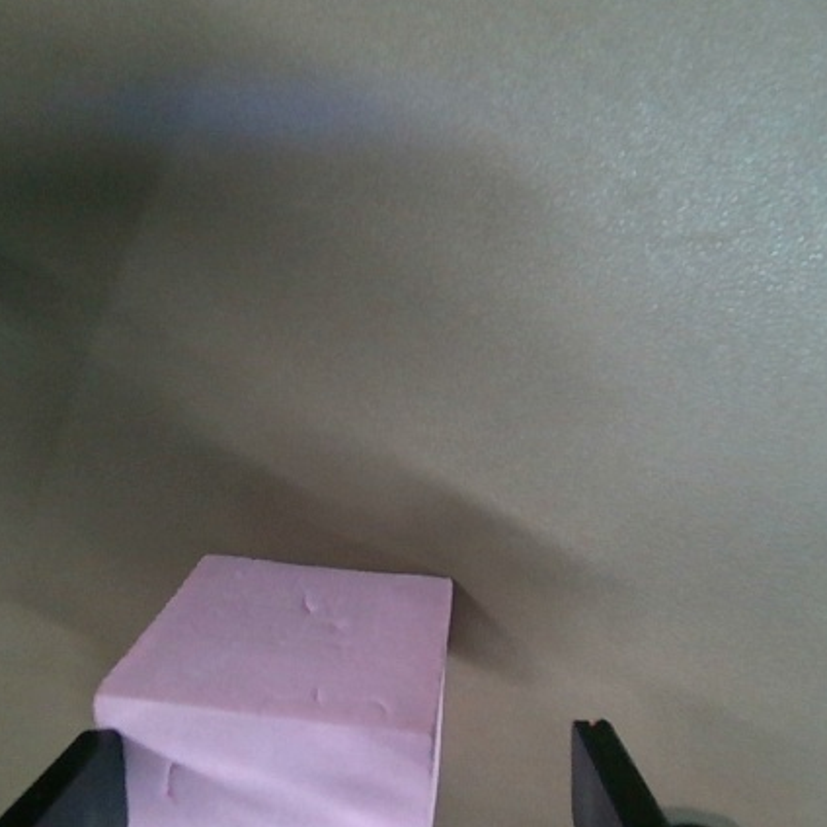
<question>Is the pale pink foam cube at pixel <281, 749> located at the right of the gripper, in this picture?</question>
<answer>No</answer>
